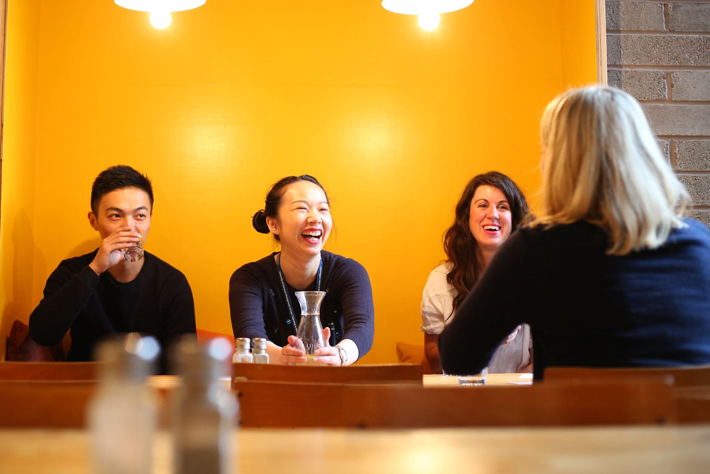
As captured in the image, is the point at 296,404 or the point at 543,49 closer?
the point at 296,404

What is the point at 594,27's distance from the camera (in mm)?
3174

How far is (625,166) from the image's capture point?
138 cm

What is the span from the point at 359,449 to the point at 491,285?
68 cm

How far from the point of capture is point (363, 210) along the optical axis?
3.62 m

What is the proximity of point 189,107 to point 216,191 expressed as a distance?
0.48m

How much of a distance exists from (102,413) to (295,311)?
215 cm

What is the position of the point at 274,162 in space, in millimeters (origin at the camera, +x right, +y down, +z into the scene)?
(-433, -403, 3586)

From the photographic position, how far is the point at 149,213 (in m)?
2.99

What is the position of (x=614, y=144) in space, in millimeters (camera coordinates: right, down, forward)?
(545, -195, 1398)

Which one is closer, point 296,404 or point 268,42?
point 296,404

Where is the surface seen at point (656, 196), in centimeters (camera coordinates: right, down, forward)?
(62, -8, 137)

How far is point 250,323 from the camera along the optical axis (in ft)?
8.04

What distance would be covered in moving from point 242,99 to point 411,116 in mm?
921

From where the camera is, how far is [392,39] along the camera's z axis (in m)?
3.64

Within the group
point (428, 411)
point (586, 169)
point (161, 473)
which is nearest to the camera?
point (161, 473)

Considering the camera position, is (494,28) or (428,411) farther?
(494,28)

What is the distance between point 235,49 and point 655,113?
213 centimetres

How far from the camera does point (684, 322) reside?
128cm

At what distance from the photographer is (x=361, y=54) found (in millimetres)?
3633

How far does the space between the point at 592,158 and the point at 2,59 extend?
2647 millimetres

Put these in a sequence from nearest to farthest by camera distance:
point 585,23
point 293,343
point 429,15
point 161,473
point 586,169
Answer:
point 161,473 < point 586,169 < point 293,343 < point 429,15 < point 585,23

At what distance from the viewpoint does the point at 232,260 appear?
11.6ft
